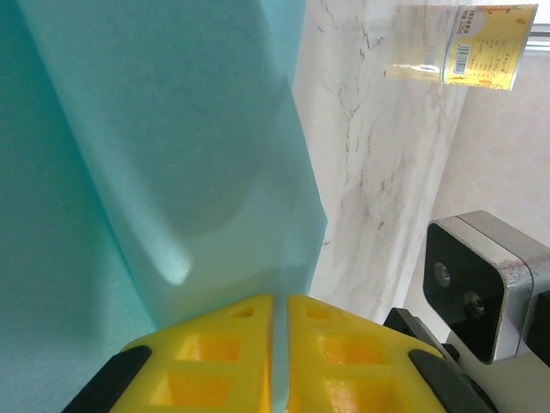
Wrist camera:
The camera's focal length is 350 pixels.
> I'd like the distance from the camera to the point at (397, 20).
17.5cm
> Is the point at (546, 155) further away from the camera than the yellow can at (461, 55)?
Yes
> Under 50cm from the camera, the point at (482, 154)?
No
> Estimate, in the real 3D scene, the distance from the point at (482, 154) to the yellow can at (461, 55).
39.5cm
